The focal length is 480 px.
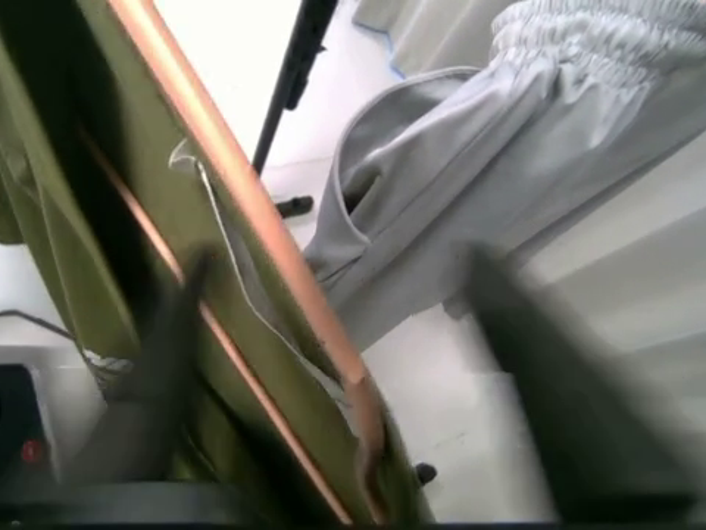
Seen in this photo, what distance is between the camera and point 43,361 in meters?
0.697

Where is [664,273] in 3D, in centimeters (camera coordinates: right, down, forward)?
(59.5, 1.6, 97.4)

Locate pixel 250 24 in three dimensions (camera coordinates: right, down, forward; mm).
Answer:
(-316, -737, 1417)

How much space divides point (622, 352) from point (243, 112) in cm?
108.8

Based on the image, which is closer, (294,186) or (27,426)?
(27,426)

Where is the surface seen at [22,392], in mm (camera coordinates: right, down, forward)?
(-514, 199, 680)

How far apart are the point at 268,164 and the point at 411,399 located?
709 millimetres

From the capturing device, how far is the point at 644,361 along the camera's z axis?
1009mm

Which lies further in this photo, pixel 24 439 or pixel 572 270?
pixel 572 270

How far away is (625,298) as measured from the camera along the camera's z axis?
3.486ft

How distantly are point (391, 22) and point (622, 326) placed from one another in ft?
3.663

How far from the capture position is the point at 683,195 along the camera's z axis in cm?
93.4

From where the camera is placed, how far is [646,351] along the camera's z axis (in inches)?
39.45

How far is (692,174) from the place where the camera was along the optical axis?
92.1cm

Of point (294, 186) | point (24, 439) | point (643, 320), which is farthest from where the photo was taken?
point (294, 186)

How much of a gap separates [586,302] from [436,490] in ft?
1.824

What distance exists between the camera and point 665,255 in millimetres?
965

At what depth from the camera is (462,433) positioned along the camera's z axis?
1182mm

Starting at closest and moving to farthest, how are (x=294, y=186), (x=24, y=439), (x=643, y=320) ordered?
(x=24, y=439) → (x=643, y=320) → (x=294, y=186)

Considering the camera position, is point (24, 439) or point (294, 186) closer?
point (24, 439)

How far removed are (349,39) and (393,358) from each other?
1.034 m

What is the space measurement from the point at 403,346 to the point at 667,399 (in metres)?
0.544

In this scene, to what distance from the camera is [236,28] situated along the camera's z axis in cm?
138.9
